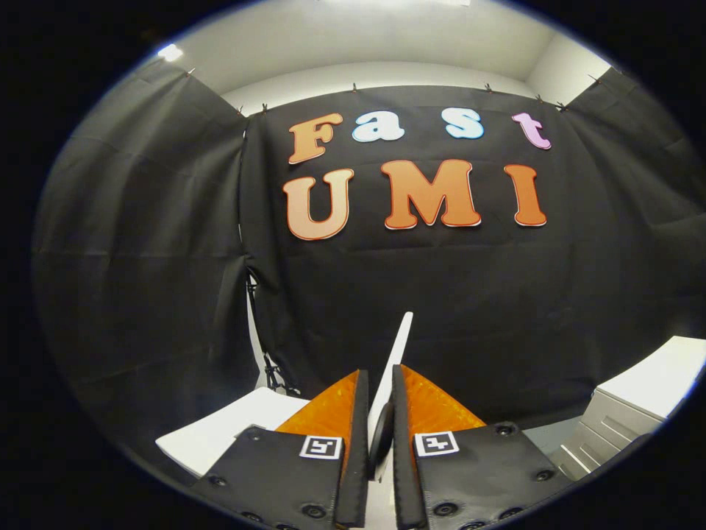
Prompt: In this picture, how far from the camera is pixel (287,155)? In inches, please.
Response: about 41.4 inches

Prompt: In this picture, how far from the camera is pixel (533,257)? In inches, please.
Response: about 29.5 inches

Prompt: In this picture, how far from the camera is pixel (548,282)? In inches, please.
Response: about 28.6 inches

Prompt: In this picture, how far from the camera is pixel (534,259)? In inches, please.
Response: about 29.5 inches

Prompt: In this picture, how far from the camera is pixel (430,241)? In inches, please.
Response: about 33.5 inches

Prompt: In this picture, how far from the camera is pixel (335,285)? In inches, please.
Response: about 37.4 inches

